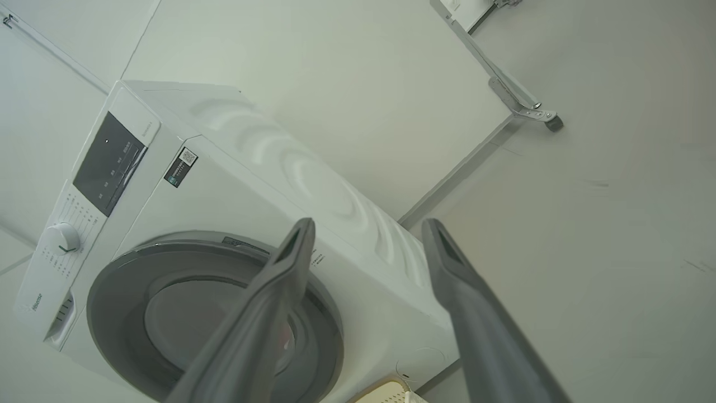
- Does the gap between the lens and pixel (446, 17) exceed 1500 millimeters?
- no
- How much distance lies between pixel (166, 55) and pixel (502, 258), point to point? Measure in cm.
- The distance separating pixel (166, 55) and pixel (502, 258) is roughly 99.2 centimeters.
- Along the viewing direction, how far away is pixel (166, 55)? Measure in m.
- Pixel (166, 55) has a depth from the camera of 0.716 meters.
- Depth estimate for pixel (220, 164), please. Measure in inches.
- In this image, the depth of pixel (220, 164) is roughly 15.4 inches.
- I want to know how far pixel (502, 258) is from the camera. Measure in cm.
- From where the picture was taken, pixel (502, 258) is about 64.5 centimeters away.
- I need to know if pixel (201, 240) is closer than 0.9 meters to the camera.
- yes
